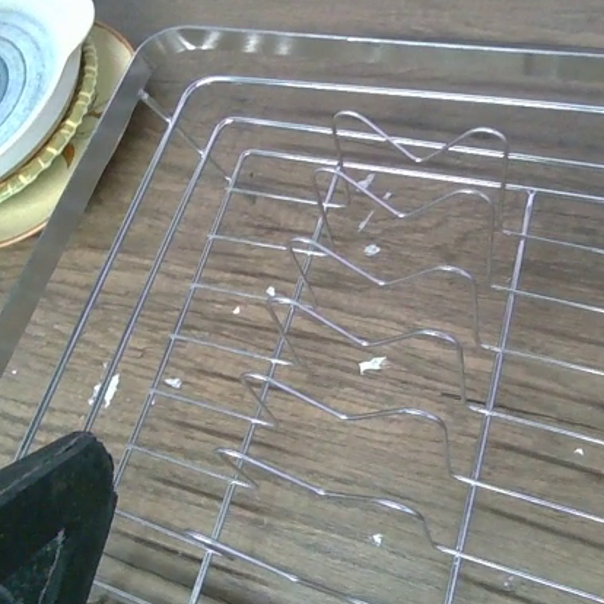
Q: The gripper must shift which way to line up with the tan plate at (x=22, y=216), left or right?
A: left
Q: Would the gripper still be short of the tan plate at (x=22, y=216) after advancing 60 cm in the direction it points?
A: No
